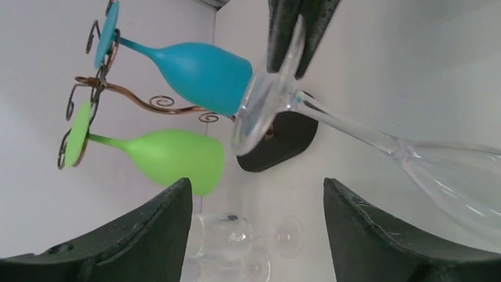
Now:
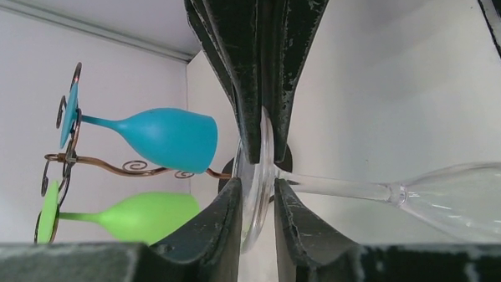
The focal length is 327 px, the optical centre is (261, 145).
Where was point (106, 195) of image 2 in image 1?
[125, 133]
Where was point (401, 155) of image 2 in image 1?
[438, 123]
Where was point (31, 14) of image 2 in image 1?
out of view
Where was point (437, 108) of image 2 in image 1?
[487, 78]
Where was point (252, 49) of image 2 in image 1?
moved
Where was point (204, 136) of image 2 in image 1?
[238, 78]
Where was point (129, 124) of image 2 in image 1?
[165, 54]
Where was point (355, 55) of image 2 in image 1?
[404, 15]
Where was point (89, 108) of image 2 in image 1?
hidden
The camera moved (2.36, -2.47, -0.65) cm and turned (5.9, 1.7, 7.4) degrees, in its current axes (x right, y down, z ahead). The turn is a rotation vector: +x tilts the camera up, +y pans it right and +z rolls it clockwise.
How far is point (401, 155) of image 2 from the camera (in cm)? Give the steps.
Match in image 1: (438, 123)
Lens distortion: small
With the camera's turn undone = (438, 123) rotated by (-5.9, -1.7, -7.4) degrees = (423, 135)
Disparity in x = 423 - 401 = 22 px
Pixels from centre = 423 - 261 = 162 px
Depth = (focal length * move right - pixels from centre * move ahead) / disparity = (327 * 2.36 - 162 * (-0.65)) / 22 = (771.72 - (-105.3)) / 22 = 877.02 / 22 = 39.9 cm
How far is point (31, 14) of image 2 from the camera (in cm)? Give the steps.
Match in image 1: out of view, so can't triangulate
Depth ~ 75.7 cm
